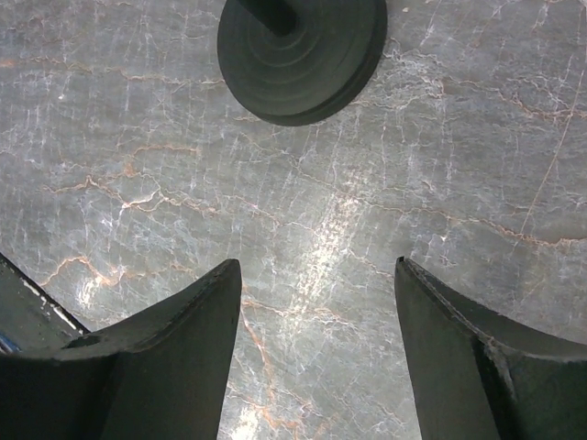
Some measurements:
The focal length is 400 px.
true distance the surface at [211, 174] to the surface at [325, 107]	3.7 inches.
estimated depth of the surface at [63, 111]	13.8 inches.
Euclidean the surface at [442, 297]–the surface at [495, 342]	1.2 inches.
